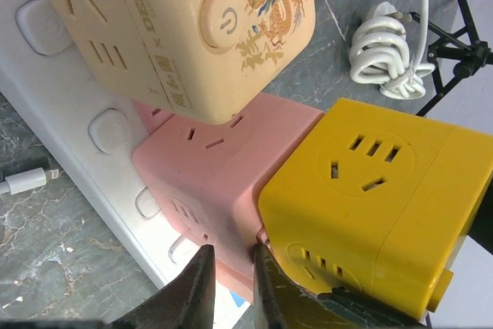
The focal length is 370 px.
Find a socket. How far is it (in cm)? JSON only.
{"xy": [372, 194], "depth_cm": 11.5}
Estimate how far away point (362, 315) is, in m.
0.118
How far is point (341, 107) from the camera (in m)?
0.140
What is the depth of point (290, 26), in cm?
11.0
